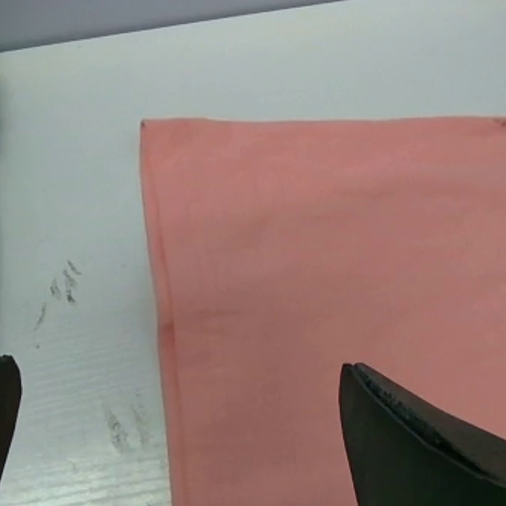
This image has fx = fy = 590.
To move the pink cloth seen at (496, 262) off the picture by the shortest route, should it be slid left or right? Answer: Right
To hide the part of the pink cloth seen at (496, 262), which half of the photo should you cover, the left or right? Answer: Right
